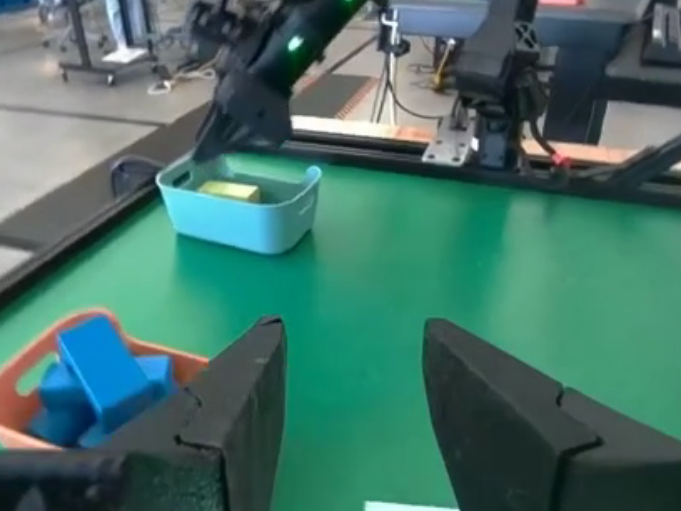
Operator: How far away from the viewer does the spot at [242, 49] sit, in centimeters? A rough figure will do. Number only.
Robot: 44
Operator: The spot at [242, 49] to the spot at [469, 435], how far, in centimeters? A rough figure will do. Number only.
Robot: 41
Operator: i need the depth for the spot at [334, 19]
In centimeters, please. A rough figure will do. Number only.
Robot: 43
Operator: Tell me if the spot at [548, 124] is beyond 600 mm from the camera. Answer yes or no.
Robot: Yes.
